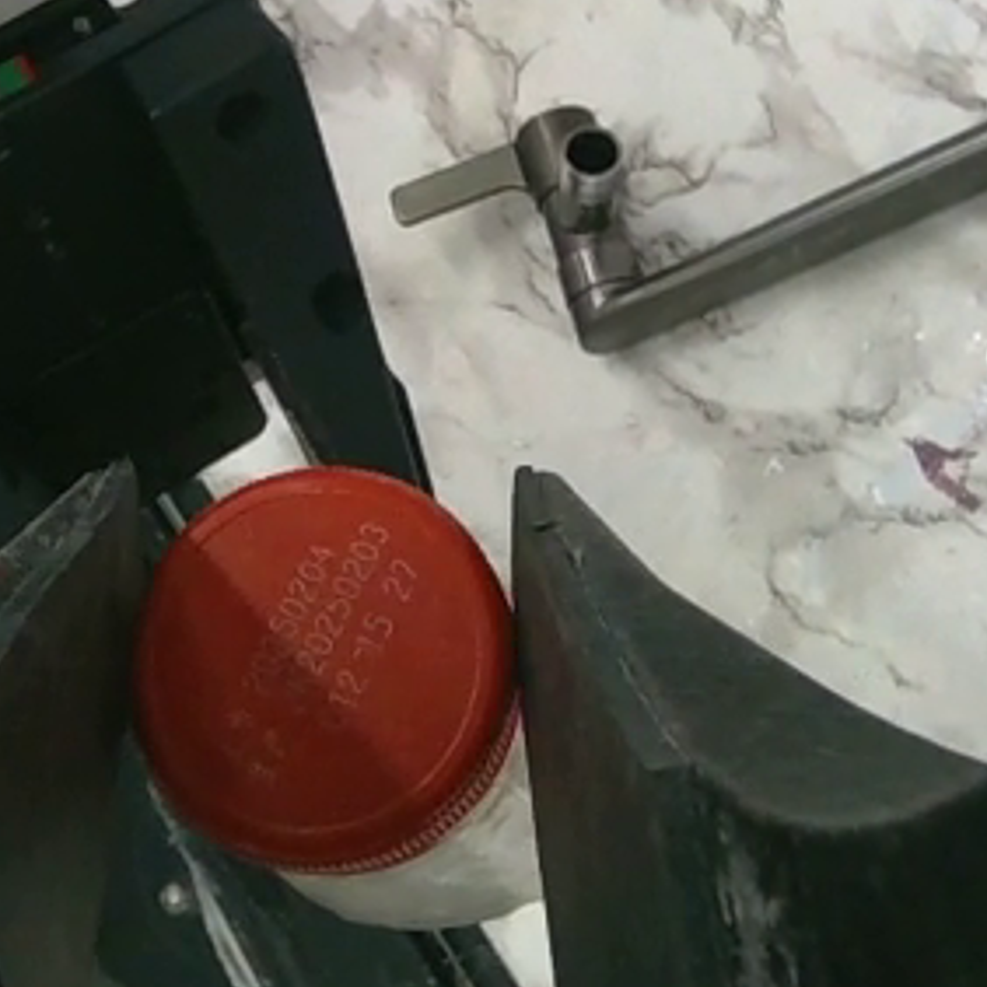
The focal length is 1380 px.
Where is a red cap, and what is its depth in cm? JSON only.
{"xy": [327, 698], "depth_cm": 13.2}
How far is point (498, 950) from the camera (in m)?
0.443
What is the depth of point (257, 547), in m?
0.139
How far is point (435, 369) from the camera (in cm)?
51.6
